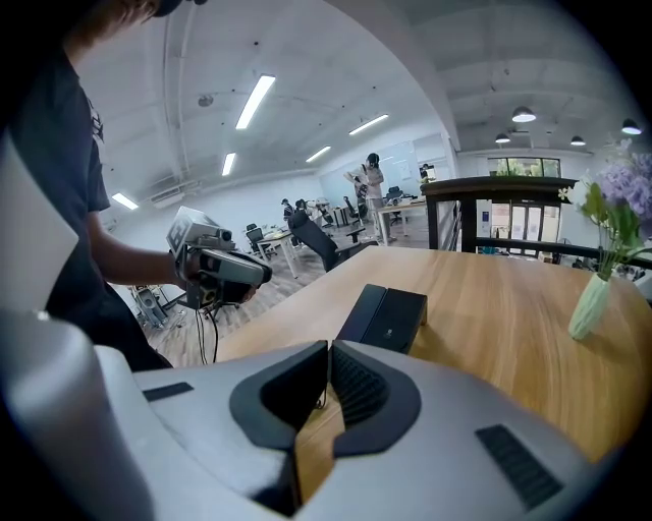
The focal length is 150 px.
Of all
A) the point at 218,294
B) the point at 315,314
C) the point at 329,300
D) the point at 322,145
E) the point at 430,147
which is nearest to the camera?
the point at 218,294

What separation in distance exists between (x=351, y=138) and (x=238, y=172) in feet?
12.615

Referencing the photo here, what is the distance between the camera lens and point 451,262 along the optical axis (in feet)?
1.431

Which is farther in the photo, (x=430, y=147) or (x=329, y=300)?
(x=430, y=147)

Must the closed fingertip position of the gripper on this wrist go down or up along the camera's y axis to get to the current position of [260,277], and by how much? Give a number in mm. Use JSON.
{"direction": "up", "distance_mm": 34}

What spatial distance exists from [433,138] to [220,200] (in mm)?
6541

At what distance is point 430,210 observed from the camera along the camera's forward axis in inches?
21.64

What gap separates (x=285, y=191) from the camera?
507.2 cm

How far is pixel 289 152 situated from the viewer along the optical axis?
441.3 centimetres

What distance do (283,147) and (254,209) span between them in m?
2.195

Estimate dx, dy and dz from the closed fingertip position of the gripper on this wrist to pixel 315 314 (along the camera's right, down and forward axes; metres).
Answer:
(-0.028, 0.092, 0.309)

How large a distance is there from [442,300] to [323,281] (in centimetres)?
40.1

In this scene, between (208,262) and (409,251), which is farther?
(409,251)

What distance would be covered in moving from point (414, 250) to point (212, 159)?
514.4cm

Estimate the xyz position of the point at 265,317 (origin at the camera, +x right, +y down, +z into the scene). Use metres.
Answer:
(-0.204, 0.180, 0.466)

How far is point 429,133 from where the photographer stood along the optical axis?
307.2 centimetres

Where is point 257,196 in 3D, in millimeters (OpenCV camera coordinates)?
(-2342, -2198, 4604)

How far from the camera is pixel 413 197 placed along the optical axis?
2.255 meters

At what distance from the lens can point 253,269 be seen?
18.4 cm

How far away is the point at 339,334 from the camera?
0.845 feet

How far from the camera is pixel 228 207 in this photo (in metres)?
4.183

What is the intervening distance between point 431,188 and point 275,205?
5232 millimetres

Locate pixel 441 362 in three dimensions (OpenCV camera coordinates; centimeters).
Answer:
(19.0, 16.7, 19.4)

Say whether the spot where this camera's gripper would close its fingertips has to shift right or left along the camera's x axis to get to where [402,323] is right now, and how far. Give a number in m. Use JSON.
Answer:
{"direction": "right", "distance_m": 0.122}

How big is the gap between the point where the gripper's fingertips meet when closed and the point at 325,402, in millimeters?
192

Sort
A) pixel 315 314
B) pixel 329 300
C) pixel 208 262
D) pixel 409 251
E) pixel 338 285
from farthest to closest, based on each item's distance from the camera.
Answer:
pixel 409 251, pixel 338 285, pixel 329 300, pixel 315 314, pixel 208 262
